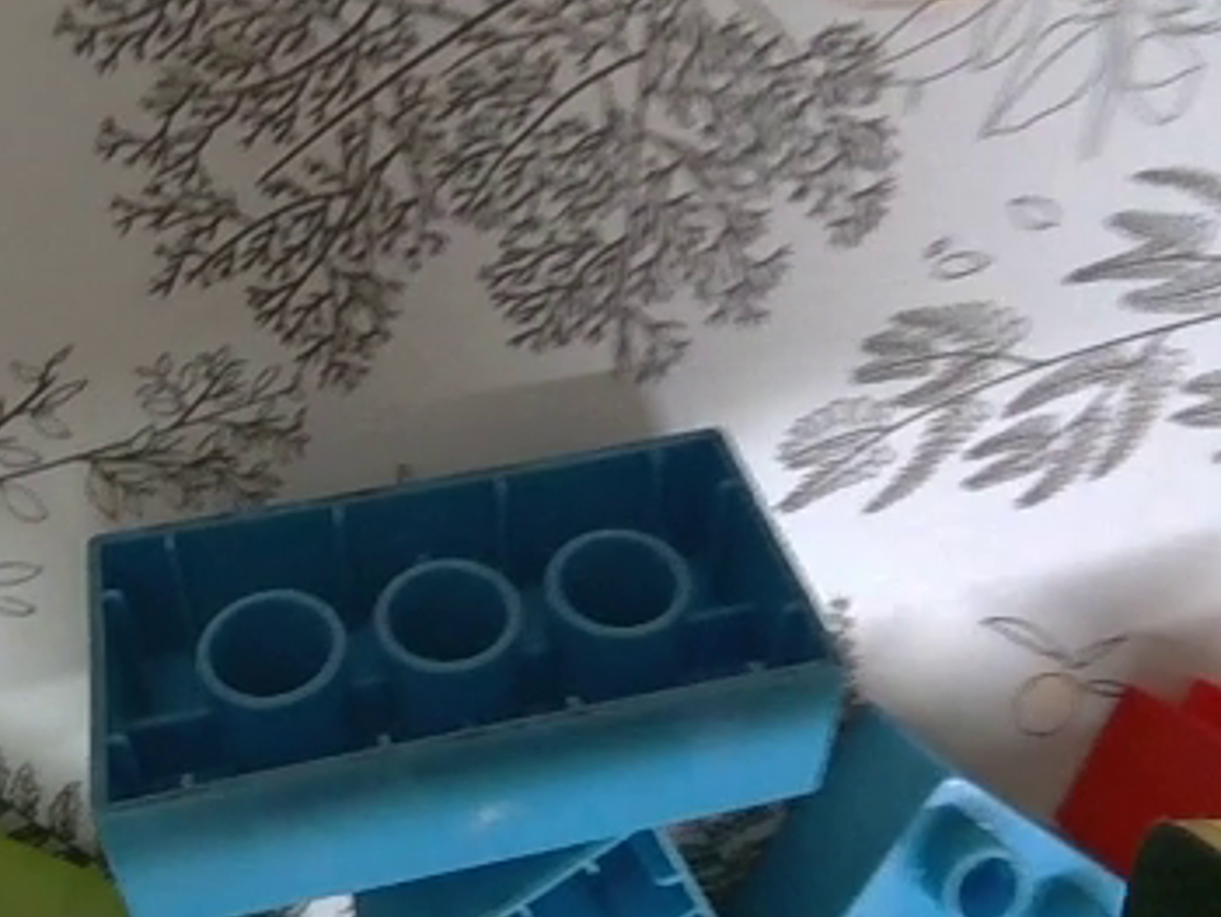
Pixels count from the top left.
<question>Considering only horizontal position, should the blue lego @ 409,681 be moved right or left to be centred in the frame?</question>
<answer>right</answer>
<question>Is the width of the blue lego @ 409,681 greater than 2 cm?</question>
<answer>yes</answer>
